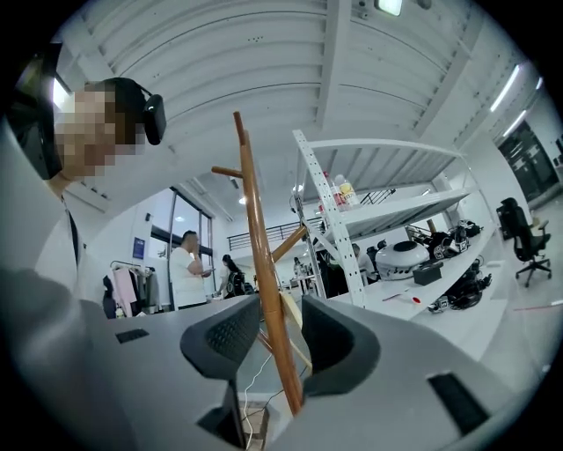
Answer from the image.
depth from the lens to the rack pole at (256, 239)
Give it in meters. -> approx. 0.23 m
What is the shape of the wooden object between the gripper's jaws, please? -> Long and thin, with peg-like branches
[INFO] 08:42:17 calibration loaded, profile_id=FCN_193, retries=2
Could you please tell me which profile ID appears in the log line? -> FCN_193
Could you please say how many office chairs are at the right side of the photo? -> One
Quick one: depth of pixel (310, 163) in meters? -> approx. 0.56 m
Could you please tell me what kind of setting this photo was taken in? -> An indoor workshop or lab
